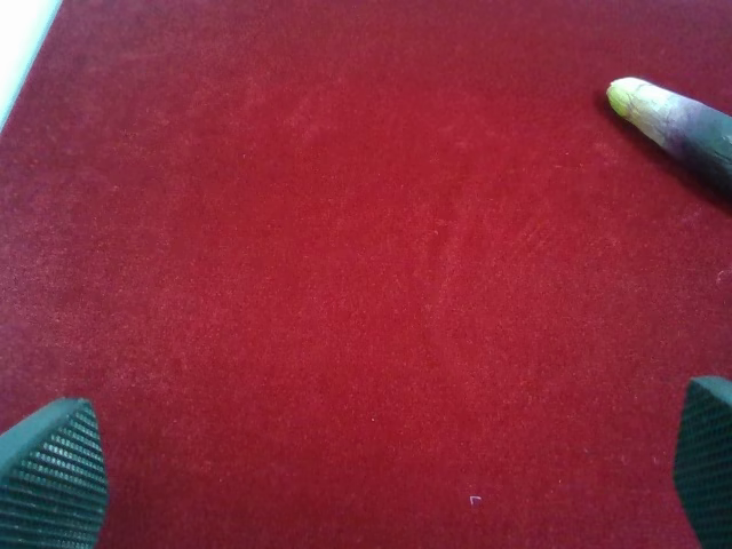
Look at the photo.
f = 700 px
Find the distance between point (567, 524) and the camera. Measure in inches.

Point (567, 524) sits about 13.7 inches away.

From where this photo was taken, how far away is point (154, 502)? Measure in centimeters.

Point (154, 502) sits about 34.6 centimeters away.

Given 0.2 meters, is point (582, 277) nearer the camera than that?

nope

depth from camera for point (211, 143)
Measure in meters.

The depth is 0.481 meters.

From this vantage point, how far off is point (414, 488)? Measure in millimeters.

It's 355 millimeters away.

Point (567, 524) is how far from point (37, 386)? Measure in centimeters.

Looks like 28.5 centimeters.

